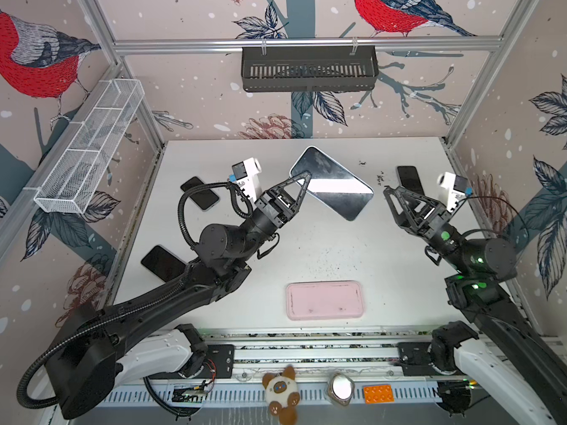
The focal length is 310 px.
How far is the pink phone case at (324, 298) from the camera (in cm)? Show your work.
True span ≈ 9.3 cm
Endpoints: (324, 280), (325, 317)
Span in the image = √((325 - 324)² + (317 - 280)²) = 37 px
Depth = focal length × true span / span in the image = 310 × 9.3 / 37 = 77.9 cm
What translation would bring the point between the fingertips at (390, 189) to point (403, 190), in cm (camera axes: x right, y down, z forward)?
1.1, -0.1, -3.9
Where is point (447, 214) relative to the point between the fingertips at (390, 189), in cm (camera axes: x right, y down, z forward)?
8.3, 4.2, -5.7
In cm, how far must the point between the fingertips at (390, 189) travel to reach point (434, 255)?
15.2
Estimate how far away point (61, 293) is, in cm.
76.7
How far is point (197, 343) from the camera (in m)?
0.650
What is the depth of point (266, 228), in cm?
55.9
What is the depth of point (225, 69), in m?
1.049
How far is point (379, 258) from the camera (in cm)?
91.3
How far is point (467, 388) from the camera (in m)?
0.702
